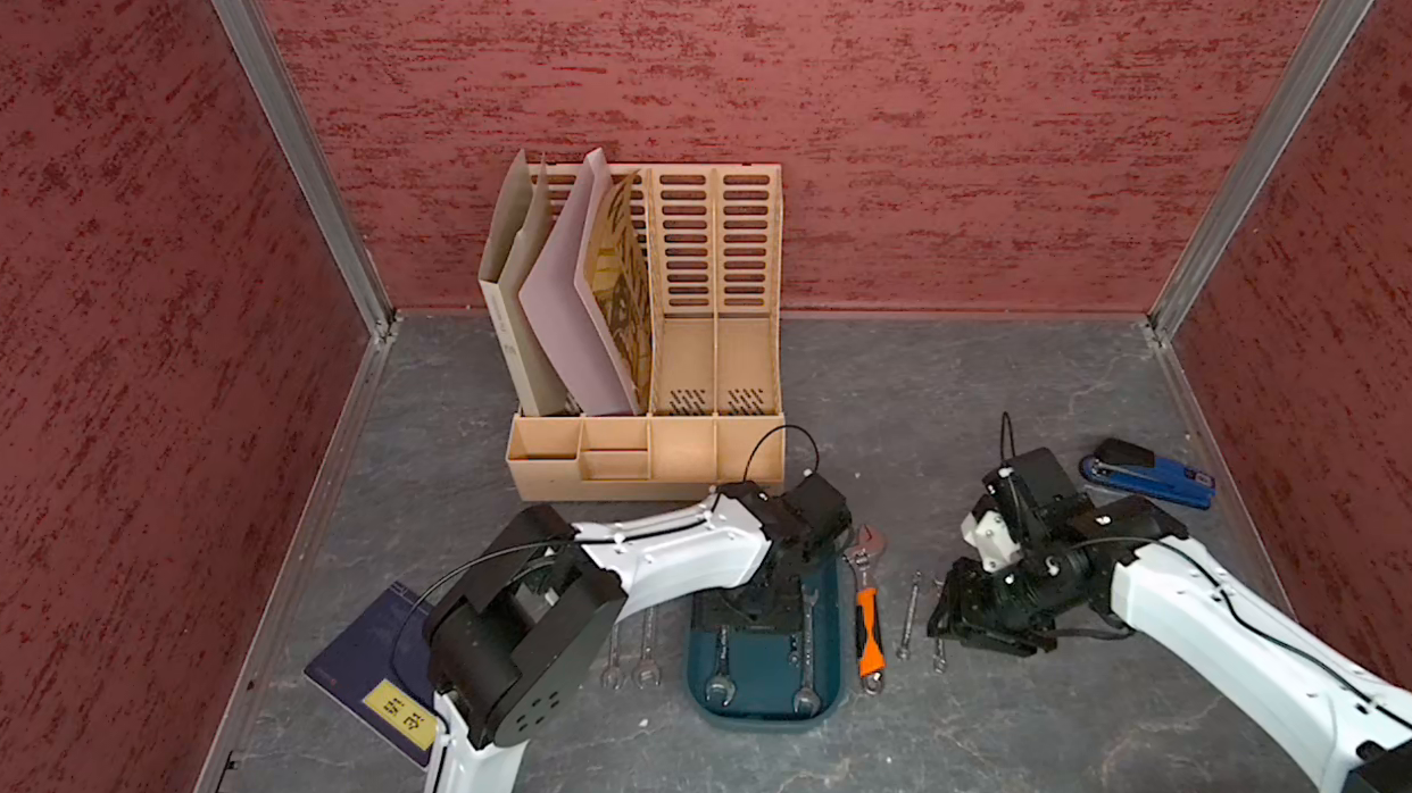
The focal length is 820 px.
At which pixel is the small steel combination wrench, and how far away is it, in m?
(903, 652), 0.906 m
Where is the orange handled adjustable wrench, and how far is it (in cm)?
(873, 656), 89.5 cm
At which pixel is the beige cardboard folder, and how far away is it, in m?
(505, 266), 0.852 m
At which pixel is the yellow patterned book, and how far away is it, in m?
(615, 205), 0.987 m
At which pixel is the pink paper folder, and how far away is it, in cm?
(553, 297), 90.9 cm
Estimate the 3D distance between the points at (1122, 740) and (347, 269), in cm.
114.2
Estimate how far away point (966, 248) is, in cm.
117.5
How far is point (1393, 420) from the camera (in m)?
0.848
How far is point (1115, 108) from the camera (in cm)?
100.9
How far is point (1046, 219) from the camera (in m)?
1.138
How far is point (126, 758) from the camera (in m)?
0.762
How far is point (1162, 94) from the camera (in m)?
0.994
